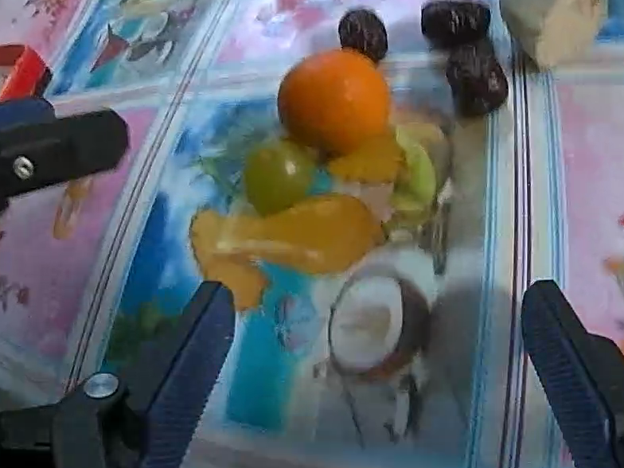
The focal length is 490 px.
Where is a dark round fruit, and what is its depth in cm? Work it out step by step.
Location: (361, 33)
Opposite edges: (340, 20), (388, 43)
Apparent span = sqrt((388 - 340)**2 + (43 - 20)**2) = 53 px
Physical span ~ 2.0 cm
Depth = focal length * physical span / apparent span = 490 * 2.0 / 53 = 18.5 cm
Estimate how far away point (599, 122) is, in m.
0.14
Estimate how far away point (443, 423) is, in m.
0.10
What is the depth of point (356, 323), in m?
0.12
